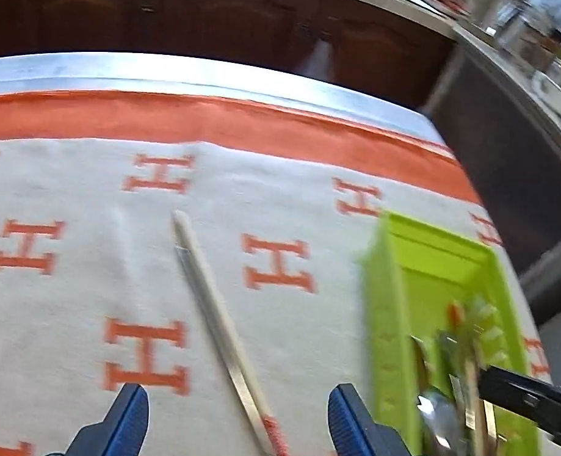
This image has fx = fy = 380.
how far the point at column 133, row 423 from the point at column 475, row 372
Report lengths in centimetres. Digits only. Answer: 25.2
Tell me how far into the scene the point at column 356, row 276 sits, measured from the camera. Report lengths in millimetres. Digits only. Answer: 277
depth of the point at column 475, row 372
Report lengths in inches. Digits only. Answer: 9.6
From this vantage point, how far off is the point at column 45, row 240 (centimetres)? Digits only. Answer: 21.8
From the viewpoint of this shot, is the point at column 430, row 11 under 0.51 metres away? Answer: nope
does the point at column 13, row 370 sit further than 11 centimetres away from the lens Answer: yep
